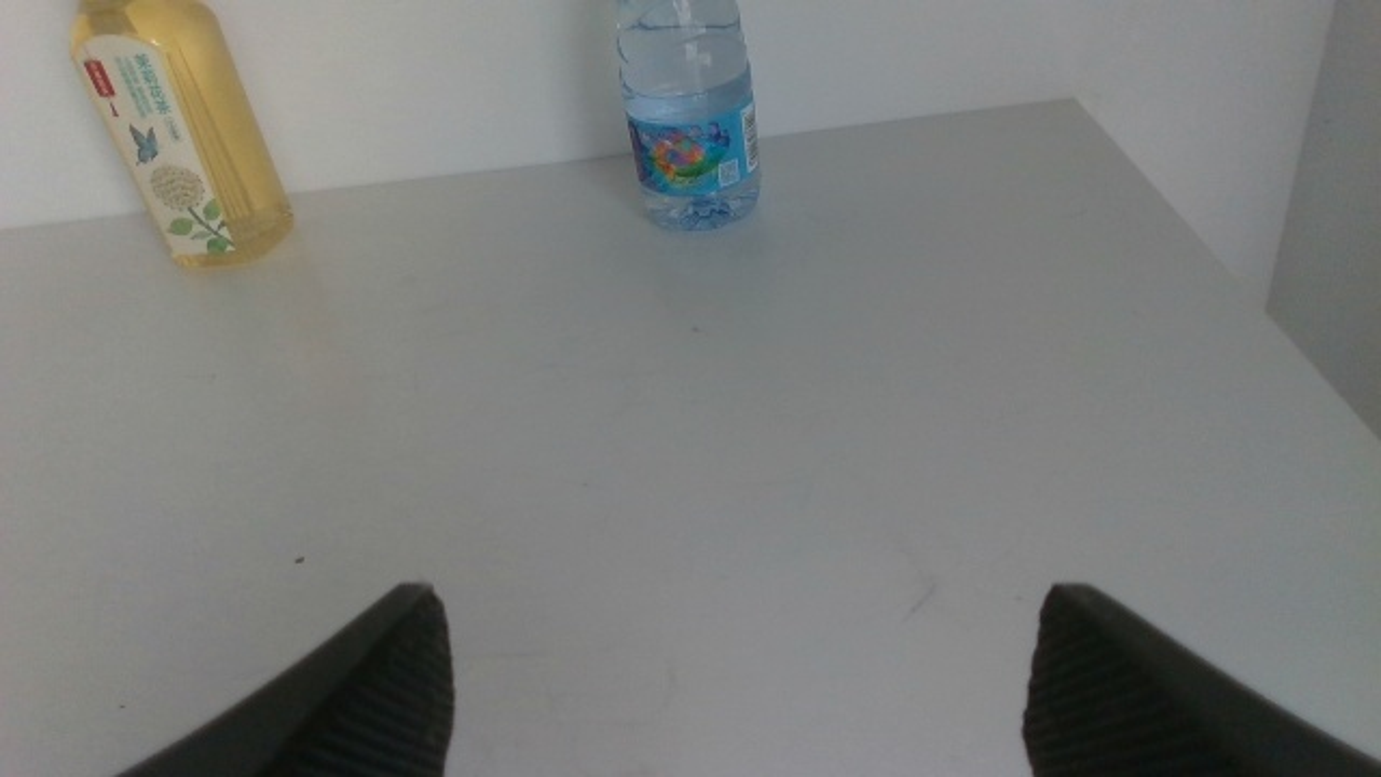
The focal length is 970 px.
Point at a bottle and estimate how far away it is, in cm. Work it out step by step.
Pixel: (152, 55)
Endpoints: (119, 148), (247, 97)
Size in the image = √((247 - 119)² + (148 - 97)²) = 138 px
Real size ≈ 7.1 cm
Depth = focal length × real size / size in the image = 970 × 7.1 / 138 = 49.9 cm
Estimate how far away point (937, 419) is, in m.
0.366
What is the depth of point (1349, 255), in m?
0.602
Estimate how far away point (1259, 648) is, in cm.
27.0
